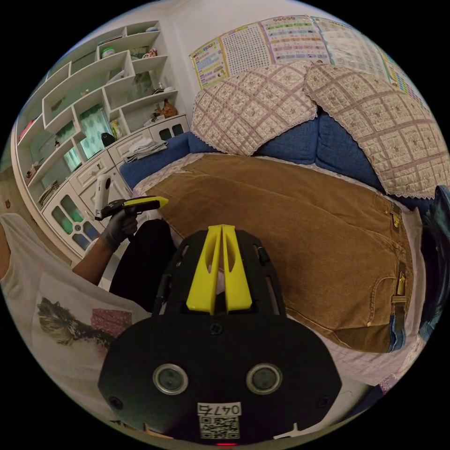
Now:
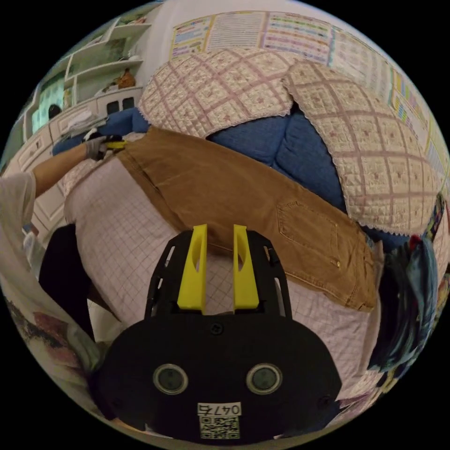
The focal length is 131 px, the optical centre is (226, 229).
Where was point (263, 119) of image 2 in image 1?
[299, 126]
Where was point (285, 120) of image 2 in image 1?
[315, 122]
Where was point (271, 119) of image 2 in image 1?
[305, 124]
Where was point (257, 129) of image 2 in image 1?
[296, 134]
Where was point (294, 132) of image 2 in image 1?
[325, 130]
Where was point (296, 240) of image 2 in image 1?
[342, 208]
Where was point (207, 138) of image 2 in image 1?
[259, 149]
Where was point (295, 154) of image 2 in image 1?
[330, 148]
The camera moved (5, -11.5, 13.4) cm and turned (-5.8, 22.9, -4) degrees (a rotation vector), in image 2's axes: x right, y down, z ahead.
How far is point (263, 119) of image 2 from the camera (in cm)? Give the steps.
Match in image 1: (299, 126)
Lens distortion: too large to triangulate
Depth ≈ 41.4 cm
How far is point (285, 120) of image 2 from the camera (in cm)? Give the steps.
Match in image 1: (315, 122)
Lens distortion: too large to triangulate
Depth ≈ 41.6 cm
